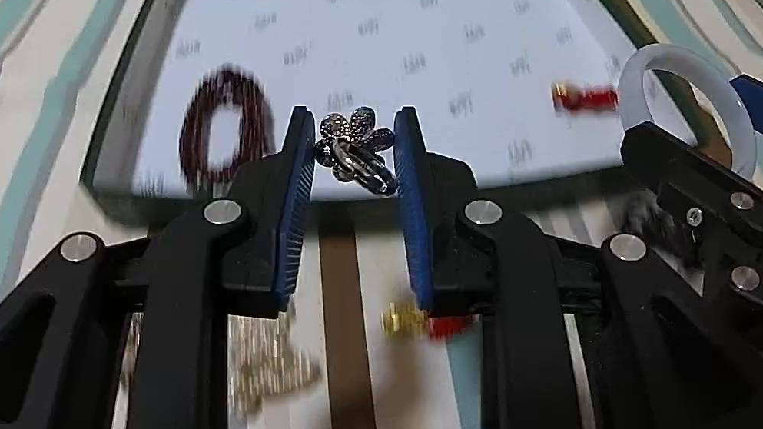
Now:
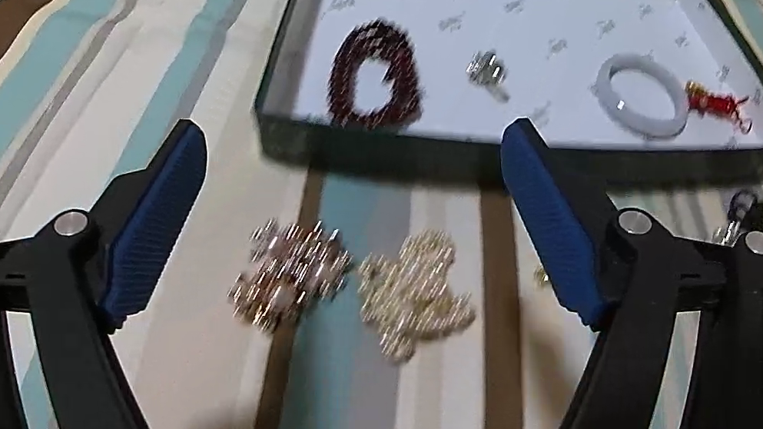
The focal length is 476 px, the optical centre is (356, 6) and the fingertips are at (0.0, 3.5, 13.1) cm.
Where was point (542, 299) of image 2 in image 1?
[392, 348]
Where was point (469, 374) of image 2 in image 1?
out of view
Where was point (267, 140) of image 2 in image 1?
[109, 212]
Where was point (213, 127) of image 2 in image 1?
[63, 201]
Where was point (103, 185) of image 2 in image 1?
out of view
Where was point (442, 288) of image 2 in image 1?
[281, 349]
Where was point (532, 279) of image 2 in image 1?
[379, 328]
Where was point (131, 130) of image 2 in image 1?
out of view
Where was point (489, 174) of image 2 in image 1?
[325, 222]
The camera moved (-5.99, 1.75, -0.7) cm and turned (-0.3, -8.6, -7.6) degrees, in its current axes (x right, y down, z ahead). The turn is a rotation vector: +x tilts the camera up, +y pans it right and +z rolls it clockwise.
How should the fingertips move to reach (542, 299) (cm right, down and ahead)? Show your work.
In image 1: (392, 348)
Lens distortion: too large to triangulate
Depth by eye: about 16.4 cm
Right of the camera: about 8.0 cm
Down from the camera: about 12.6 cm
From the fingertips = (right, down, depth) - fingertips = (8.0, 12.6, 16.4) - (0.0, 3.5, 13.1) = (8.0, 9.1, 3.3) cm
Between the fingers? no
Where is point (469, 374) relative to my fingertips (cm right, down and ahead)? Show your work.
In image 1: out of view, so can't triangulate
Depth by eye: about 13.8 cm
Right of the camera: about 4.4 cm
Down from the camera: about 14.2 cm
From the fingertips = (right, down, depth) - fingertips = (4.4, 14.2, 13.8) - (0.0, 3.5, 13.1) = (4.4, 10.7, 0.7) cm
Between the fingers? no
